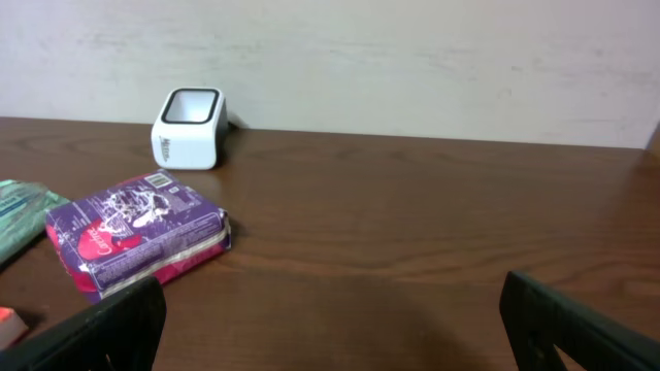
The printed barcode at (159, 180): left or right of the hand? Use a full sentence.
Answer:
The lateral correction needed for the printed barcode at (159, 180) is to the left.
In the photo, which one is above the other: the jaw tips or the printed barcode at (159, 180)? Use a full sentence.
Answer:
In the photo, the printed barcode at (159, 180) is above the jaw tips.
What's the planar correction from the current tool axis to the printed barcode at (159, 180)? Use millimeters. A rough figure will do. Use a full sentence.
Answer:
To center the printed barcode at (159, 180) on the tool axis, the gripper moves 178 mm left and 71 mm down.
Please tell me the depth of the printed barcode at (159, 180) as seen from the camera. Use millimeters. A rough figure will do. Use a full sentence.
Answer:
In this image, the depth of the printed barcode at (159, 180) is roughly 350 mm.
